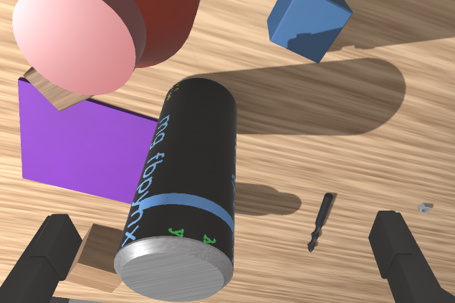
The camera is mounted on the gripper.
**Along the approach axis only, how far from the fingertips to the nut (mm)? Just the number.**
133

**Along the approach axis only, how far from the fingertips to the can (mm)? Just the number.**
22

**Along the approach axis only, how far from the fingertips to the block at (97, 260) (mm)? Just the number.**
101

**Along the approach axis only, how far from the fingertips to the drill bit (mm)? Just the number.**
130

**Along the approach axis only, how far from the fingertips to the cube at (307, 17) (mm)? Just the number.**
99

